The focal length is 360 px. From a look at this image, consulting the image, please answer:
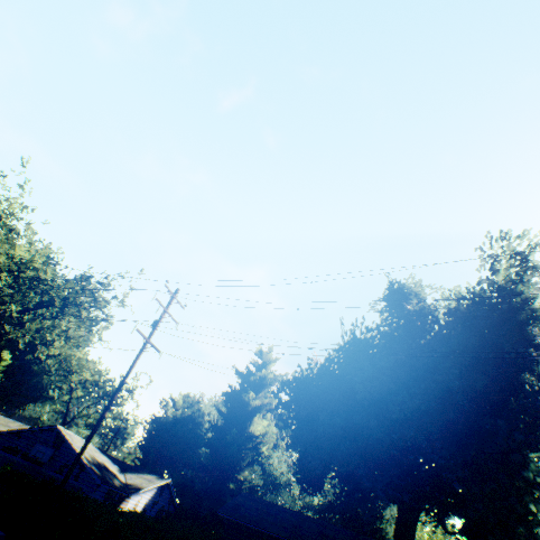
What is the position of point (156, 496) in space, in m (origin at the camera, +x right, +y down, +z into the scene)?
(-10.22, 20.58, 32.05)

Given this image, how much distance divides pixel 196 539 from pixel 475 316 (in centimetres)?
2617

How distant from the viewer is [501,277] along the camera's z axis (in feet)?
97.9

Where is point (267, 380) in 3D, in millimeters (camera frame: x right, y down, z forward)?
(-292, 14124, 45180)

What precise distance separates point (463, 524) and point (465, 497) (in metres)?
7.66

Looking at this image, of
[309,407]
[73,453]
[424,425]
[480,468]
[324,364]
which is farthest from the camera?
[324,364]

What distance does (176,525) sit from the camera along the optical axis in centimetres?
2415

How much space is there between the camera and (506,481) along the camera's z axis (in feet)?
70.9

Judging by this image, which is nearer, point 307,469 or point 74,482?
point 74,482

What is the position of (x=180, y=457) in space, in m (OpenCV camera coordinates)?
(-13.03, 27.76, 52.31)

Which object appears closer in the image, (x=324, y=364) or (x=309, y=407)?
(x=309, y=407)

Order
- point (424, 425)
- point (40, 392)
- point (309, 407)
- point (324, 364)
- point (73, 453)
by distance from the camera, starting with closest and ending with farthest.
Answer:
point (73, 453)
point (424, 425)
point (309, 407)
point (324, 364)
point (40, 392)

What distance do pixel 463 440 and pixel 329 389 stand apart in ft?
40.3

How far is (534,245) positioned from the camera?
91.8 ft

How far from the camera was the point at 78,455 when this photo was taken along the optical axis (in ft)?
43.8

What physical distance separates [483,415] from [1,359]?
70.6 m

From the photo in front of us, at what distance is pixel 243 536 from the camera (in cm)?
2501

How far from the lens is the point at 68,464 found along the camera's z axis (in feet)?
82.5

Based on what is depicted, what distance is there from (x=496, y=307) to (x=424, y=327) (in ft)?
25.9

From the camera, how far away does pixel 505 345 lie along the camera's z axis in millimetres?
24034

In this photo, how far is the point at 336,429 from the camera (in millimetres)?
30677

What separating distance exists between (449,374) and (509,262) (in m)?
10.8

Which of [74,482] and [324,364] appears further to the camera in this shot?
[324,364]
